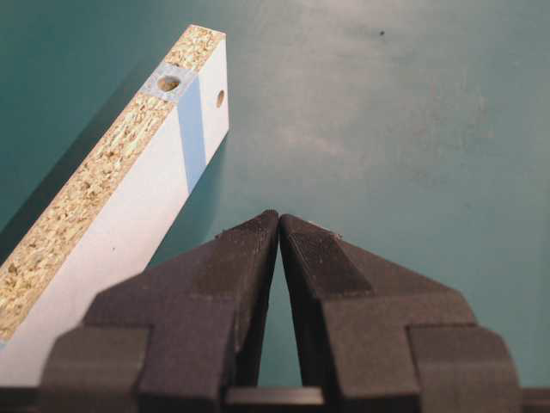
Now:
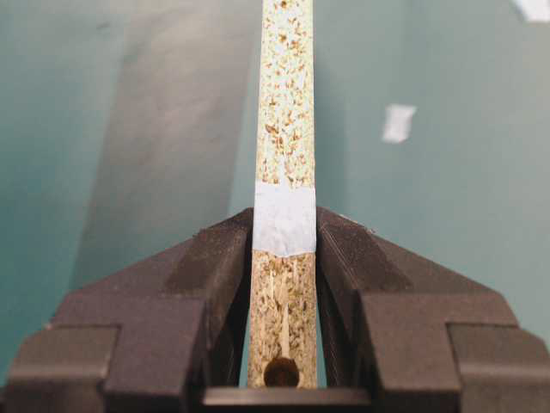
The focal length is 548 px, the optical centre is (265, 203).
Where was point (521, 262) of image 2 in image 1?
out of view
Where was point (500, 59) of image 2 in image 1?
out of view
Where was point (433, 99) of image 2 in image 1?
out of view
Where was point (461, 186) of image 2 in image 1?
out of view
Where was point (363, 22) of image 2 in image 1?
out of view
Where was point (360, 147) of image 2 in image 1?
out of view
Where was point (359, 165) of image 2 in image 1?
out of view
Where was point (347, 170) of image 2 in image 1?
out of view
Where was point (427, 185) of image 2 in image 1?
out of view
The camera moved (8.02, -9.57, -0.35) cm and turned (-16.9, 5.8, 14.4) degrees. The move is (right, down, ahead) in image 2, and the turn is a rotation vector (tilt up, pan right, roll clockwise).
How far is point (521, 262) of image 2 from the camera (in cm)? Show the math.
Match in image 1: out of view, so can't triangulate
Depth ≈ 24.8 cm
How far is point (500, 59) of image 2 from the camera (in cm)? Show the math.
Match in image 1: out of view, so can't triangulate
Depth ≈ 28.7 cm
